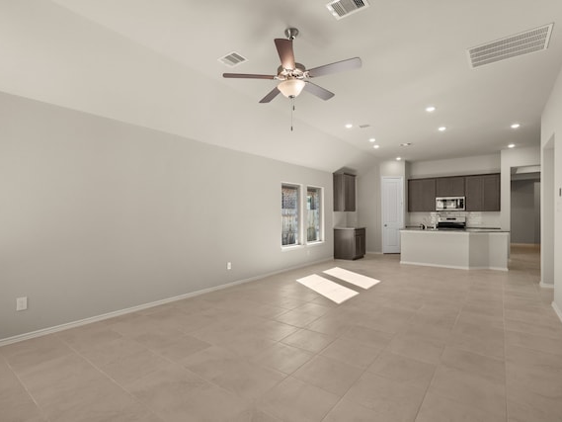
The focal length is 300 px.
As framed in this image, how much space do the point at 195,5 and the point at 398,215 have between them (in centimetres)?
912

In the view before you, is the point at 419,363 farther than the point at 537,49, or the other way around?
the point at 537,49

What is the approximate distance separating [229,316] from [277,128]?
138 inches

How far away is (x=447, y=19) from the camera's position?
2938 mm

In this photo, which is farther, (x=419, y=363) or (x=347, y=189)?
(x=347, y=189)

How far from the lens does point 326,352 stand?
2.92 metres

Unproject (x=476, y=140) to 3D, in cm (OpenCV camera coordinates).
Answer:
(495, -178, 774)

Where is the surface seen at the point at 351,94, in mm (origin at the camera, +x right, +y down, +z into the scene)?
(1082, -1810, 4678)

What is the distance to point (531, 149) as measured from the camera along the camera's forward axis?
8.44 metres

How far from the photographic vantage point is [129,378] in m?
2.43

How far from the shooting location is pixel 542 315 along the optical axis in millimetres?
3996

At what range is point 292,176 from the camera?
7.34 metres

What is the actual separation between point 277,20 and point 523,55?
3.09 metres

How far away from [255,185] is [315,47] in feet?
10.7

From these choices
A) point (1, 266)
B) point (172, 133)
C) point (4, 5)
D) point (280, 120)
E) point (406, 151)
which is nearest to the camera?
point (4, 5)

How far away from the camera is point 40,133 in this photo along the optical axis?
329 centimetres

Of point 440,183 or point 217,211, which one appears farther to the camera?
point 440,183

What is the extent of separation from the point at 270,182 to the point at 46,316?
4.45 metres

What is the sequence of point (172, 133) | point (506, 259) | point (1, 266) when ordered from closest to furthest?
point (1, 266), point (172, 133), point (506, 259)

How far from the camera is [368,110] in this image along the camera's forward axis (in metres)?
5.41

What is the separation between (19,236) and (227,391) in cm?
280

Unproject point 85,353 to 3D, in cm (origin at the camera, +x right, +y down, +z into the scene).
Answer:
(-190, 138, 285)

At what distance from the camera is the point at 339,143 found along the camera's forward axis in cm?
760
